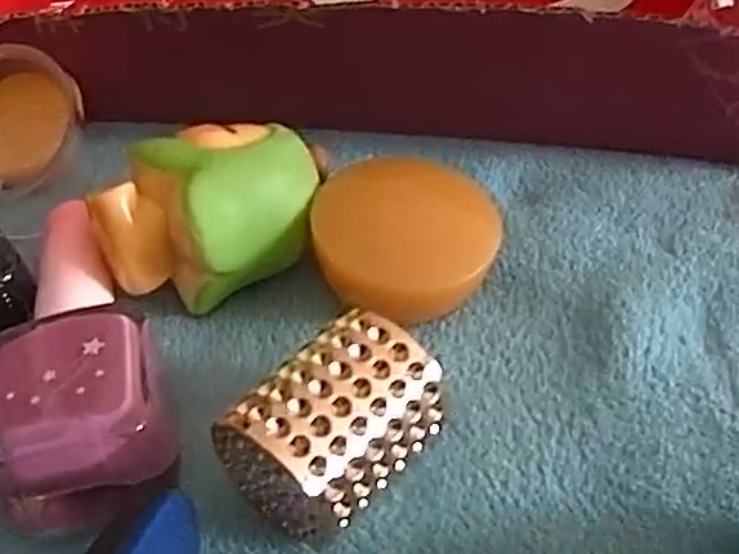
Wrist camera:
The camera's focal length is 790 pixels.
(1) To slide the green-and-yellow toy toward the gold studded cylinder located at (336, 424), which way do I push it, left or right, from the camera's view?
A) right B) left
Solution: A
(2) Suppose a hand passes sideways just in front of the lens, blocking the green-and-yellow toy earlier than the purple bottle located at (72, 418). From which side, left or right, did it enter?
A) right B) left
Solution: A
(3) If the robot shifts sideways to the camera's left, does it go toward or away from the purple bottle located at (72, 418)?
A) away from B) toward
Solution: B
